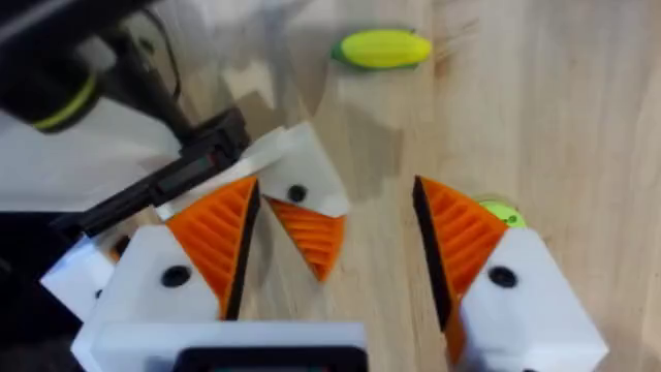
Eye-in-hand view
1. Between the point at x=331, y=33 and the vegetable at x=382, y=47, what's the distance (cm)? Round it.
5 centimetres
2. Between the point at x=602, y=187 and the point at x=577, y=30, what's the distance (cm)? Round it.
18 centimetres
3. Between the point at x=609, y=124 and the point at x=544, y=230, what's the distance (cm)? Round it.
14 centimetres
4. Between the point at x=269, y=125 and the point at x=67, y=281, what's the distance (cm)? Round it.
21 centimetres
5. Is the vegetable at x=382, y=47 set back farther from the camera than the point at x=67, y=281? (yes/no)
Yes
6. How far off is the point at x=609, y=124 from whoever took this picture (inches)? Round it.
16 inches
